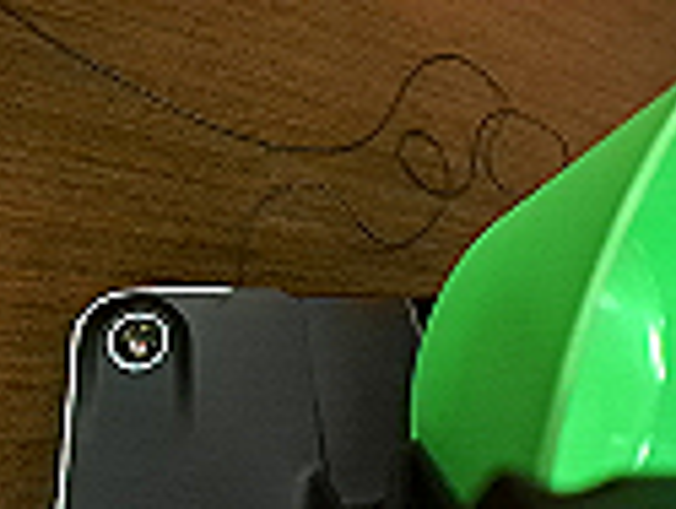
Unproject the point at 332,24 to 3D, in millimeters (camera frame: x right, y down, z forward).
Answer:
(-12, -522, 1112)

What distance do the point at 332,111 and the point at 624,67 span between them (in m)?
1.23

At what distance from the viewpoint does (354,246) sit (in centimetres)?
94.4

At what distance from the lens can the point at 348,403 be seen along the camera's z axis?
1.805ft

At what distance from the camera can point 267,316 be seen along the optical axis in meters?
0.52

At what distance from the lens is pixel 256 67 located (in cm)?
98.0

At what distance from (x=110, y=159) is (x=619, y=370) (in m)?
0.80

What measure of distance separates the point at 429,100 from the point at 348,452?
0.90m

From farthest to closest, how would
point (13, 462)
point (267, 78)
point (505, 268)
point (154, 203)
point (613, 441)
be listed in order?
point (267, 78) > point (154, 203) > point (13, 462) > point (613, 441) > point (505, 268)

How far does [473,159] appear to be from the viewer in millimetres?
1175

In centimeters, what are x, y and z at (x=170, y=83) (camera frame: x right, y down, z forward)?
(-30.1, -30.6, 88.5)

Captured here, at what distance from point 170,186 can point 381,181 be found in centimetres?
42.4

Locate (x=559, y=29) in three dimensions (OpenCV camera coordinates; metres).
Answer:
(0.711, -0.722, 1.561)

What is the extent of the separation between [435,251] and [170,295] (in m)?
0.66

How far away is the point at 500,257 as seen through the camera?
13.3 cm

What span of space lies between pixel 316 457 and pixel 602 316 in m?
0.38

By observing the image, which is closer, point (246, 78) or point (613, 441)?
point (613, 441)

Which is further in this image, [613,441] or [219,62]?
[219,62]

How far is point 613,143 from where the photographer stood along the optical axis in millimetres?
117

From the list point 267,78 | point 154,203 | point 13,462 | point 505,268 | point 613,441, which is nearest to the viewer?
point 505,268

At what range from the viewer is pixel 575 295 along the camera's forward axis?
0.09 m

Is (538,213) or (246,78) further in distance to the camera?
(246,78)

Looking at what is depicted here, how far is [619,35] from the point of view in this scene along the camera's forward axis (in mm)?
1737
